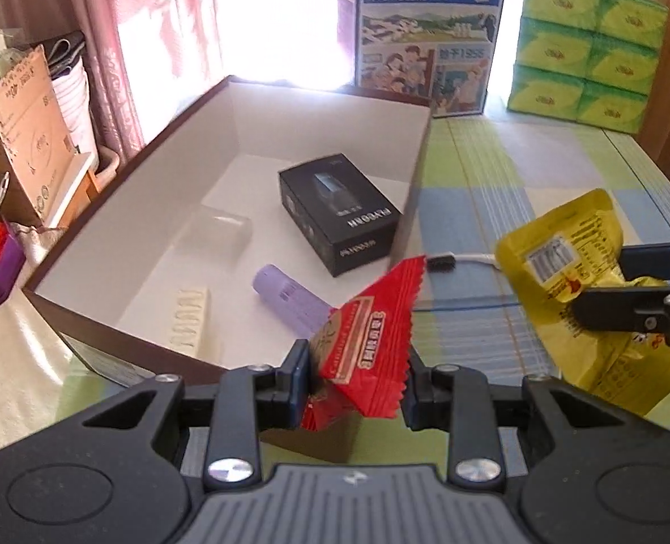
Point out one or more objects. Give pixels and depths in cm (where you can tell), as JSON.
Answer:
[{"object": "blue milk carton box", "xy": [423, 22], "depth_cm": 48.3}, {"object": "black carton", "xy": [341, 212], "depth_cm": 40.0}, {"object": "yellow pouch", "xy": [568, 255], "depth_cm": 17.2}, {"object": "clear case", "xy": [220, 238]}, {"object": "purple tube", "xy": [290, 300], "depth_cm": 36.2}, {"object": "brown box", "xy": [98, 204], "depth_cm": 31.5}]

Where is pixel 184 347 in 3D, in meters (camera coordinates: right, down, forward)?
(-0.116, 0.059, 0.308)

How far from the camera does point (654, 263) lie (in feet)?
0.545

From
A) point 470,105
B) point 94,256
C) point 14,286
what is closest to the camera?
point 94,256

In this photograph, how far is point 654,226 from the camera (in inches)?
17.76

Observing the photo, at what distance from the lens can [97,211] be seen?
1.029 ft

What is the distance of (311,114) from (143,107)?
52.62 inches

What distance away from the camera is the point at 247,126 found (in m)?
0.505

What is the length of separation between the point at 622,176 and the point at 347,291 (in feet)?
1.540

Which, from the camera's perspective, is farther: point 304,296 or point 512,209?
point 512,209

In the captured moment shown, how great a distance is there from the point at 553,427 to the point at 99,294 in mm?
367

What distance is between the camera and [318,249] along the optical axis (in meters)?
0.415

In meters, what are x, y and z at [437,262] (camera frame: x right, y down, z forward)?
(0.101, -0.009, 0.409)

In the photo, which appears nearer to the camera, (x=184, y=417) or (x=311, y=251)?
(x=184, y=417)

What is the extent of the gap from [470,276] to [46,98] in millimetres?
1277

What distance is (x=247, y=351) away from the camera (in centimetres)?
35.5

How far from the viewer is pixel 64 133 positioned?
1.126 metres

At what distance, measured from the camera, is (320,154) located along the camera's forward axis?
50.7 centimetres
